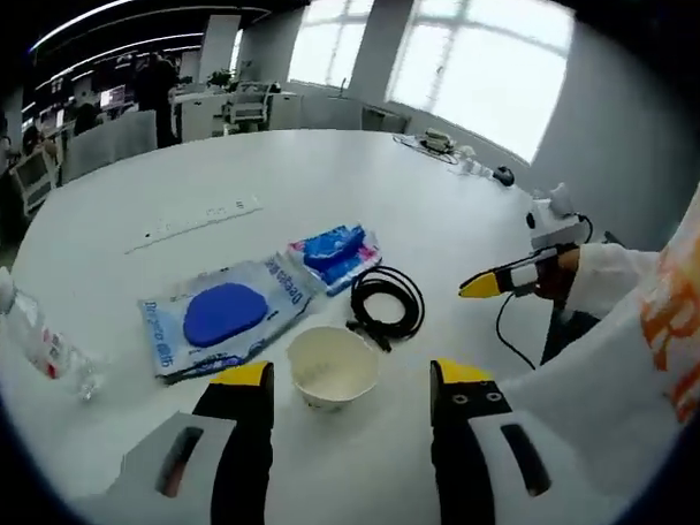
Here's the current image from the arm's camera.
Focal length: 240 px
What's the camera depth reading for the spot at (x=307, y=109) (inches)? 48.7 in.
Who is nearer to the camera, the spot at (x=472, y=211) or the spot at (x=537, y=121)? The spot at (x=472, y=211), I think.
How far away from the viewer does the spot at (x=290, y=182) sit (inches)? About 21.9 in from the camera.
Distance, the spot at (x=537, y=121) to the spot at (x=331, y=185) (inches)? It comes to 80.9 in.
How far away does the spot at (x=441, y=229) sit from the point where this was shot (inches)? It's about 21.4 in away.
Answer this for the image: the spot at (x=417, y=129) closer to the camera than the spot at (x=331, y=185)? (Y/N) N.
